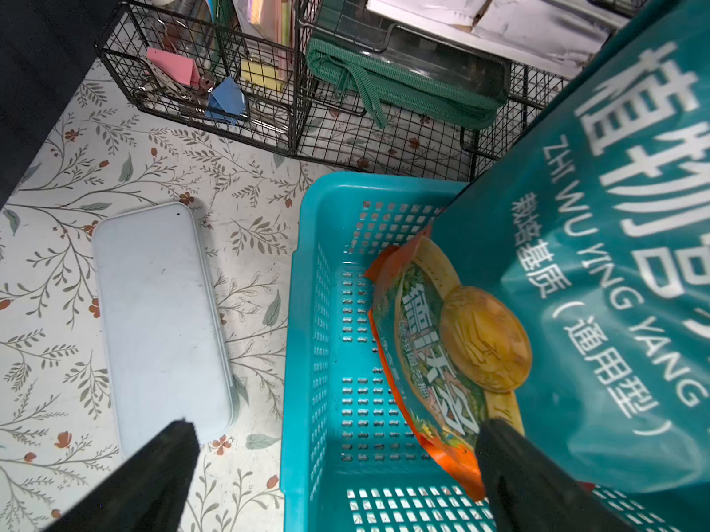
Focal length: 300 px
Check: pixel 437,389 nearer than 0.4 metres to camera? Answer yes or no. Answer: yes
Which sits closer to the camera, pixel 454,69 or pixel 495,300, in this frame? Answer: pixel 495,300
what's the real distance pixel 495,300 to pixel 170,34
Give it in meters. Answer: about 0.396 metres
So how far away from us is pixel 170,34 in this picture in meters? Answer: about 0.304 metres
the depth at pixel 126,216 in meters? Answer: about 0.263 metres
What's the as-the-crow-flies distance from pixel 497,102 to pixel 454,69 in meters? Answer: about 0.046 metres
